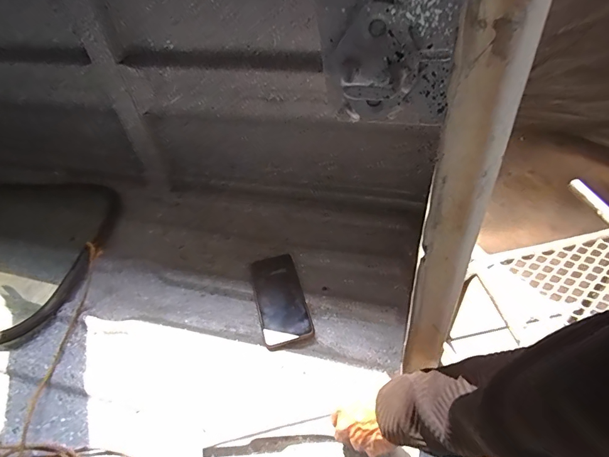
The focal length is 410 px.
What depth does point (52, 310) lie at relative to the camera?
0.720 metres

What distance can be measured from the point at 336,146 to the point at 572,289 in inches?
23.94

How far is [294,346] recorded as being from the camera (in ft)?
2.073

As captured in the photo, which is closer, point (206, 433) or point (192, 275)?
point (206, 433)

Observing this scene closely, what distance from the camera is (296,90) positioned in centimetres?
68.3

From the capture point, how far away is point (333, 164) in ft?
2.598

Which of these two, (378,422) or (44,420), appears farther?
(44,420)

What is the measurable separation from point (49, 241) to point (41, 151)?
10.43 inches

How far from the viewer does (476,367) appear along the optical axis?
1.124 ft

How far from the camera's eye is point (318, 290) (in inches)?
27.96

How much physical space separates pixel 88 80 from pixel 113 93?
0.057 meters

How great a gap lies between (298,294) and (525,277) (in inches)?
22.45

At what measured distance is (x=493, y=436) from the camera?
12.13 inches

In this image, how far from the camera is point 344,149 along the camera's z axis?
0.746m

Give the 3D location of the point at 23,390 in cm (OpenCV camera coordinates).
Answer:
(-43.9, 25.3, 63.6)

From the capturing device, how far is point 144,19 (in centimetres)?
70.5

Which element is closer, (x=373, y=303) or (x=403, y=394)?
(x=403, y=394)

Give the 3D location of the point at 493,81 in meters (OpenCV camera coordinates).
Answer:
(0.105, -0.081, 0.225)

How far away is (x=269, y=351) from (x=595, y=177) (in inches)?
76.83

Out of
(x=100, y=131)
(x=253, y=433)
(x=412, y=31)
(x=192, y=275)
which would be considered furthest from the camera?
(x=100, y=131)

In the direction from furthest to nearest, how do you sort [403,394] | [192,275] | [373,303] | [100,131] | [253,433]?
[100,131]
[192,275]
[373,303]
[253,433]
[403,394]

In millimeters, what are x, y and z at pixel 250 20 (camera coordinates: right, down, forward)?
(-86, -331, 648)

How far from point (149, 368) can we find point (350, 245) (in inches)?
15.62
